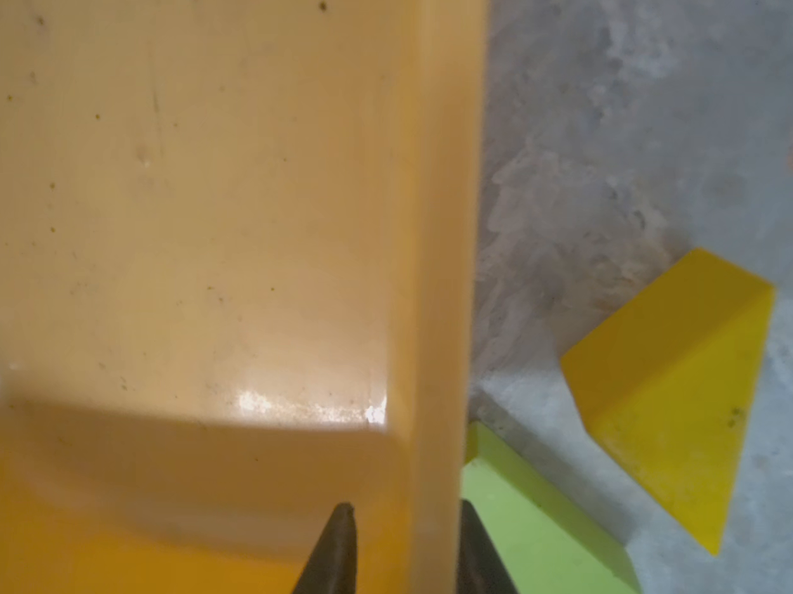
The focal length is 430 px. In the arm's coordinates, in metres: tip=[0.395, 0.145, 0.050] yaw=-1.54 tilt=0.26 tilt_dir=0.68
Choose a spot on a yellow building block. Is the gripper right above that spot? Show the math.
Yellow building block: at (663, 373)
Where the gripper would land: (421, 432)
Error right in the image ≈ 0.050 m
Error up in the image ≈ 0.035 m
Image right, in the arm's axes = (cos(yaw), sin(yaw)) = (cos(-1.54), sin(-1.54)) = (0.031, -1.000)
Image up, in the arm's axes = (-sin(yaw), cos(yaw)) = (1.000, 0.031)
Move = error right × image right + error up × image up = 0.050 × (0.031, -1.000) + 0.035 × (1.000, 0.031) = (0.037, -0.049) m
Target = tip + move = (0.395, 0.145) + (0.037, -0.049) = (0.432, 0.096) m
Length of the move = √(0.037² + (-0.049)²) = 0.061 m
Lined up (within 0.02 m)? 0.061 ≥ 0.02, so no
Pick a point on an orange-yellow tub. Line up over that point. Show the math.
Orange-yellow tub: at (147, 83)
Where the gripper would land: (421, 432)
Error right in the image ≈ -0.067 m
Error up in the image ≈ 0.088 m
Image right, in the arm's axes = (cos(yaw), sin(yaw)) = (cos(-1.54), sin(-1.54)) = (0.031, -1.000)
Image up, in the arm's axes = (-sin(yaw), cos(yaw)) = (1.000, 0.031)
Move = error right × image right + error up × image up = -0.067 × (0.031, -1.000) + 0.088 × (1.000, 0.031) = (0.086, 0.070) m
Target = tip + move = (0.395, 0.145) + (0.086, 0.070) = (0.481, 0.215) m
Length of the move = √(0.086² + 0.070²) = 0.111 m
Lined up before the move (within 0.02 m)? 0.111 ≥ 0.02, so no
